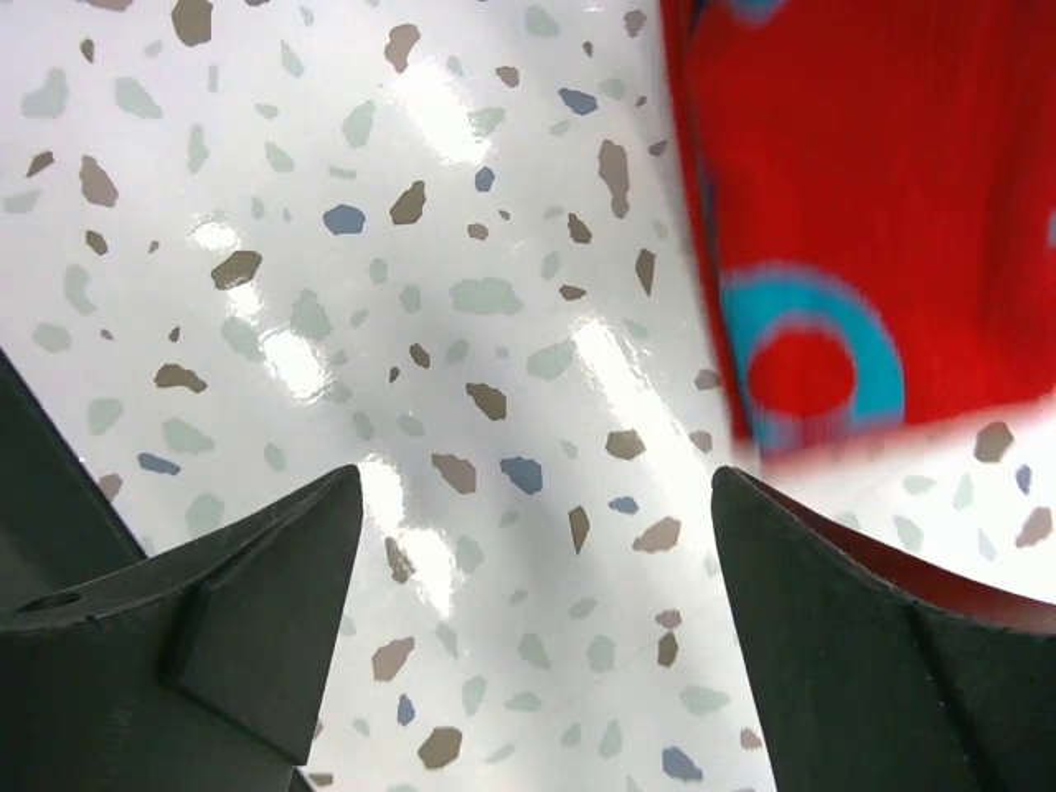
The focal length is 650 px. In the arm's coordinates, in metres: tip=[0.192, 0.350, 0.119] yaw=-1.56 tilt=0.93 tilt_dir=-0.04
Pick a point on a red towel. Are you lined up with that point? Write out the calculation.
Red towel: pixel (870, 139)
Spot straight below the gripper: (521, 464)
Gap right in the image ≈ 0.135 m
Gap up in the image ≈ 0.127 m
Image right, in the arm's axes = (cos(yaw), sin(yaw)) = (cos(-1.56), sin(-1.56)) = (0.011, -1.000)
Image up, in the arm's axes = (-sin(yaw), cos(yaw)) = (1.000, 0.011)
Move = gap right · image right + gap up · image up = 0.135 · (0.011, -1.000) + 0.127 · (1.000, 0.011) = (0.128, -0.134) m
Goal = tip + move = (0.192, 0.350) + (0.128, -0.134) = (0.320, 0.216) m
Distance to move = √(0.128² + (-0.134)²) = 0.185 m
Lined up (within 0.02 m)? 0.185 ≥ 0.02, so no
